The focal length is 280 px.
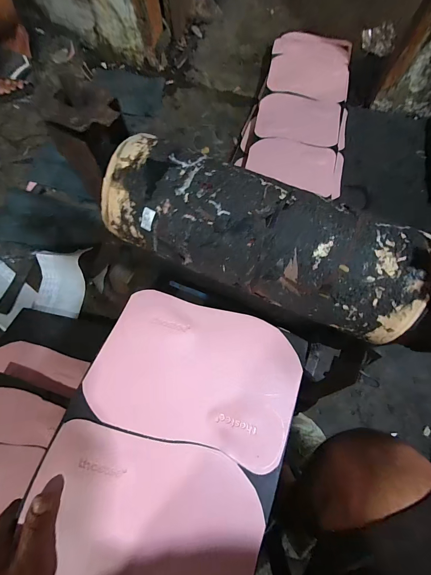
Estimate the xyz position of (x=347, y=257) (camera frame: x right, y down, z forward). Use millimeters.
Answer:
(123, -28, 264)

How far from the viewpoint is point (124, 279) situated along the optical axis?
482 millimetres

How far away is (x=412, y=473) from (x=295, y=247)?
0.236 meters

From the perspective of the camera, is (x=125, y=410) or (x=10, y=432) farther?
(x=10, y=432)

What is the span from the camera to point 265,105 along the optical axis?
0.869 metres

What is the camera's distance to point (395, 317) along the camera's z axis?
26.6 cm

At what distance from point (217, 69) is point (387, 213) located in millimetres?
777

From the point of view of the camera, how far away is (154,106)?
3.166ft

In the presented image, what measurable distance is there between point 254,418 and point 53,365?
0.553 m

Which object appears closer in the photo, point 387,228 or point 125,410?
point 387,228

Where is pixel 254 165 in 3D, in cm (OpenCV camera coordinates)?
(11.2, -34.7, 80.5)

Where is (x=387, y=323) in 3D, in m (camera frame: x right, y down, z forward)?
(0.165, 0.035, 0.273)

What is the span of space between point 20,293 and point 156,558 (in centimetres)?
71.0

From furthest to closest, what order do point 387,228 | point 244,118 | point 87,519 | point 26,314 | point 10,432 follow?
1. point 244,118
2. point 26,314
3. point 10,432
4. point 87,519
5. point 387,228

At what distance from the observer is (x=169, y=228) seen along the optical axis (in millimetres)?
297

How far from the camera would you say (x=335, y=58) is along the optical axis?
3.115ft

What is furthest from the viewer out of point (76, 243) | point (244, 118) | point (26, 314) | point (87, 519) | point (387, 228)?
point (244, 118)

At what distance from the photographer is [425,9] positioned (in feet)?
2.326

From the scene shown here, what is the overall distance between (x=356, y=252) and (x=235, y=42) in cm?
117.7

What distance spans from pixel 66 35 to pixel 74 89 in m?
1.100

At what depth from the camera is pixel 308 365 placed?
63.1 centimetres

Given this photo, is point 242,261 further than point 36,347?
No

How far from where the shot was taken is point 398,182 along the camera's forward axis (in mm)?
909
